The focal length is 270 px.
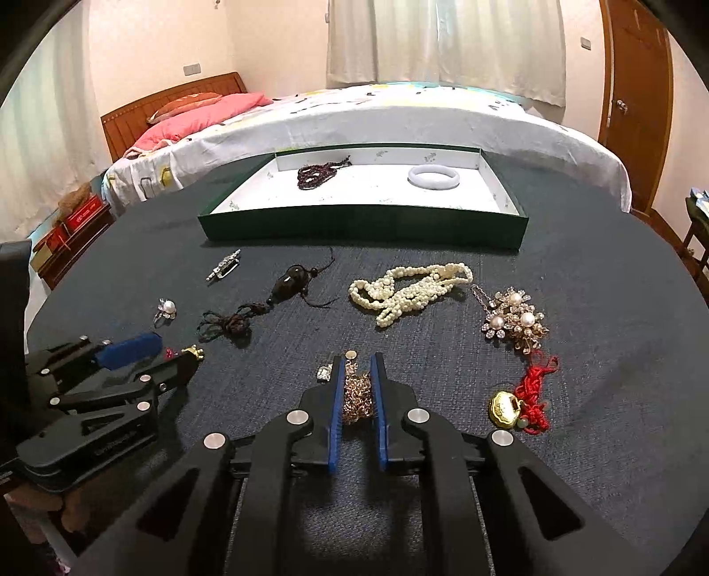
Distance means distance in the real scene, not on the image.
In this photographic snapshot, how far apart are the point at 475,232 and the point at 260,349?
0.189 m

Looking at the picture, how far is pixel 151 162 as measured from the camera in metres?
0.721

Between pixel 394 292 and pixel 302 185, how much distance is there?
0.754 ft

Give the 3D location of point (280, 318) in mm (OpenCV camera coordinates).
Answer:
(-55, 15, 185)

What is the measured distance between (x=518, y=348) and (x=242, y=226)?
10.27 inches

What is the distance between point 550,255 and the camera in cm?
20.5

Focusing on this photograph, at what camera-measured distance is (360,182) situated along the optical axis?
13.04 inches

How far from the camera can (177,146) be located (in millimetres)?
689

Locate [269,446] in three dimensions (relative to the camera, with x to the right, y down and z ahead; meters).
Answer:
(-0.024, 0.040, 0.062)

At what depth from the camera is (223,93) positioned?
1.492m

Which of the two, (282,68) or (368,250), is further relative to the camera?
(282,68)

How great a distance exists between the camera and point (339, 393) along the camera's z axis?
92 millimetres

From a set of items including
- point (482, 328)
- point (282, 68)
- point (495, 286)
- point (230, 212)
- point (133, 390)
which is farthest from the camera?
point (282, 68)

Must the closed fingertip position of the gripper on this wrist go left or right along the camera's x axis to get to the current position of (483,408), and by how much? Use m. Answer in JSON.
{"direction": "right", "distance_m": 0.066}

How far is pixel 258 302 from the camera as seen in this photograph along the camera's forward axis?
0.632 feet

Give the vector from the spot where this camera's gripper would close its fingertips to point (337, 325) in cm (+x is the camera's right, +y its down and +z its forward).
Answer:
(-1.4, -1.8, 4.7)

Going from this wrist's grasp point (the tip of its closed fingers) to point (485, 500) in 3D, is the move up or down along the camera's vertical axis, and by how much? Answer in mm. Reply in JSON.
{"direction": "down", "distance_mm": 17}

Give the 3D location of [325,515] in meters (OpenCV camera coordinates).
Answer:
(-0.016, 0.102, 0.096)

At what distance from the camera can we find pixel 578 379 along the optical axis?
0.123 m

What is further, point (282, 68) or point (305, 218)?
point (282, 68)

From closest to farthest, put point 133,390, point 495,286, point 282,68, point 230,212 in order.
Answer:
point 133,390
point 495,286
point 230,212
point 282,68

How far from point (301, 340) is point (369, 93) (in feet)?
3.994

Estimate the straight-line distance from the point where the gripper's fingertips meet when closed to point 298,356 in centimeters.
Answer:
5.1

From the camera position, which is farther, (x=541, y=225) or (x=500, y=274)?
(x=541, y=225)

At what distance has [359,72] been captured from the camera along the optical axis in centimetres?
140.2

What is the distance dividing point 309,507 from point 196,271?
0.768 feet

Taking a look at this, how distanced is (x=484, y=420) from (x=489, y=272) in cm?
12.0
